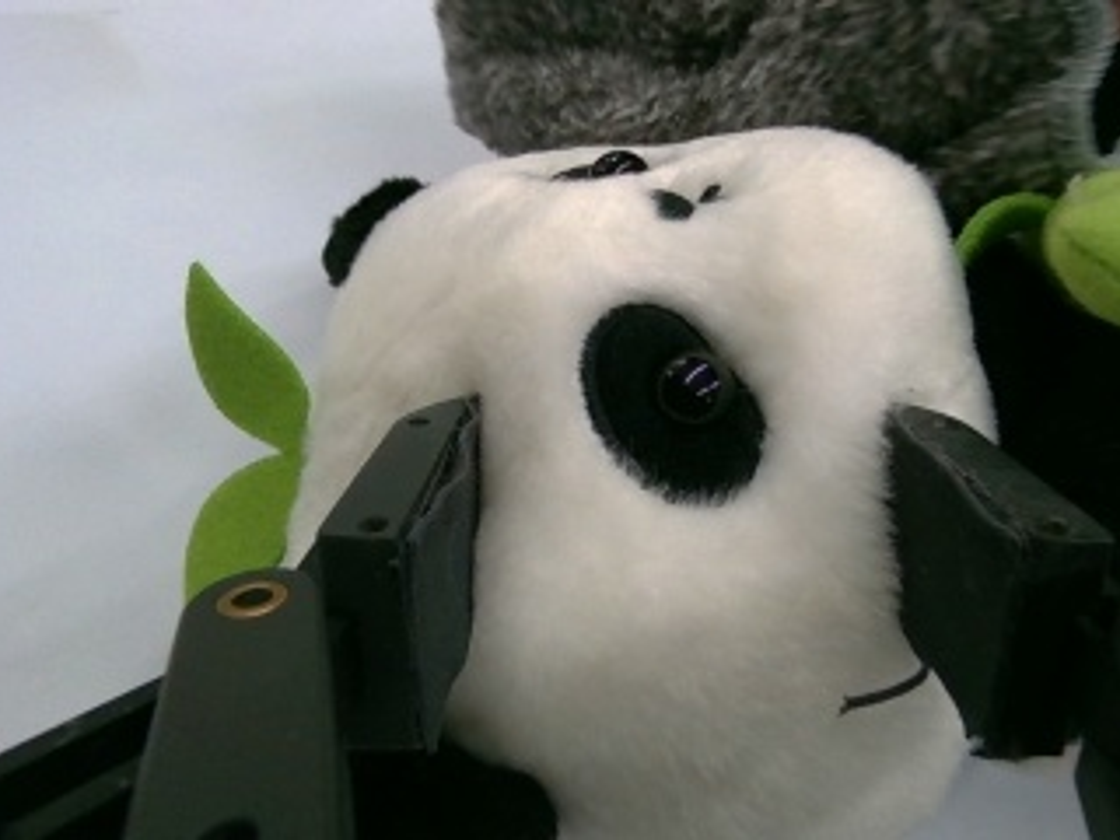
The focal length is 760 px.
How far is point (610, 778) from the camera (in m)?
0.09
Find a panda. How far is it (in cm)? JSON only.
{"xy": [687, 306], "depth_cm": 9.4}
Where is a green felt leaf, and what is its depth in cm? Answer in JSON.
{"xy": [246, 369], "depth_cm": 17.1}
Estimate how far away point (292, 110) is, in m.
0.25
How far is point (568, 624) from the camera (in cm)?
8.6
